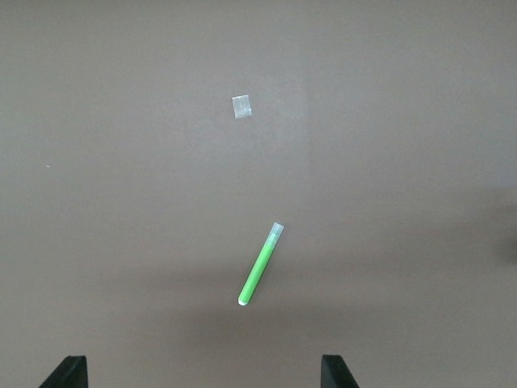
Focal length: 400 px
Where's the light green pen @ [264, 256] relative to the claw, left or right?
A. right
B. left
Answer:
A
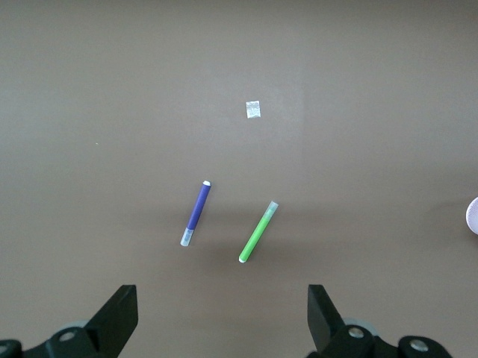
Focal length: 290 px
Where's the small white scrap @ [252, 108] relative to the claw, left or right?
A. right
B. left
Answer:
A
